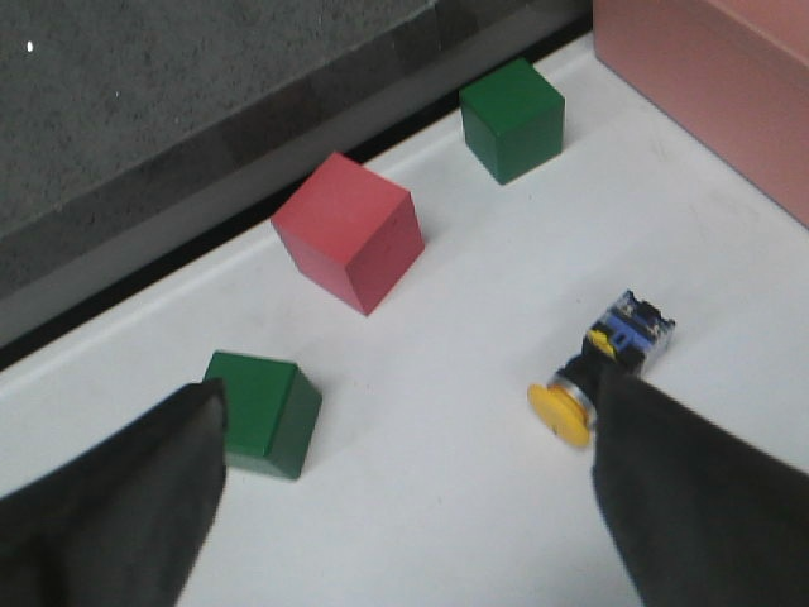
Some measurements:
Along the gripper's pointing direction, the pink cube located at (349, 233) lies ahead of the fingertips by 23cm.
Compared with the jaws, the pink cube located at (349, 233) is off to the left.
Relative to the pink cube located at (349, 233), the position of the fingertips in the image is lower.
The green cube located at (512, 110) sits 30cm from the gripper's fingertips.
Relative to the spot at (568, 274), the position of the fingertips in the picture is lower.
